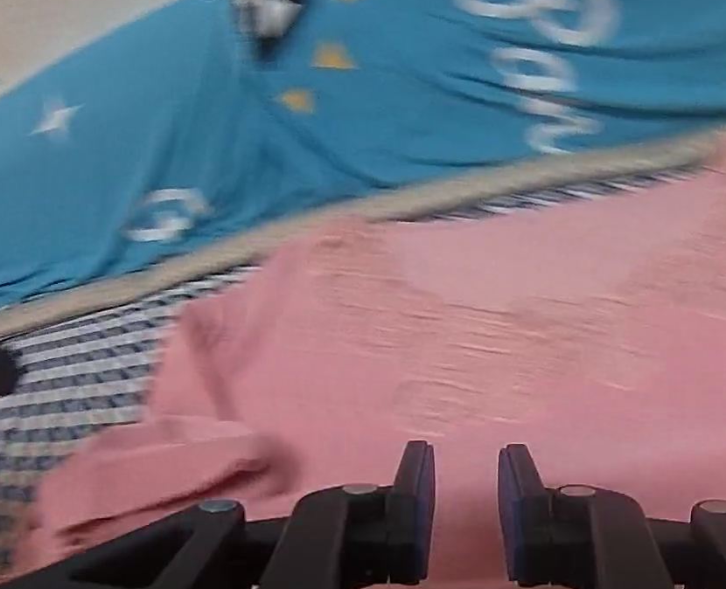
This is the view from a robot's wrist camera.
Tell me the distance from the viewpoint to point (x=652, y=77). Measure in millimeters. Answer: 325 mm
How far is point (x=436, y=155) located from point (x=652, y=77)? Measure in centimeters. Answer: 13.5 cm
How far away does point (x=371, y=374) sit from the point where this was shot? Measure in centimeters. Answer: 28.9 cm
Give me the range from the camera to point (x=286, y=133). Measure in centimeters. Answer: 39.4 cm
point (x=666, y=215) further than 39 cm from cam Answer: No
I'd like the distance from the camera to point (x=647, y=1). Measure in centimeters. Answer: 30.8 cm
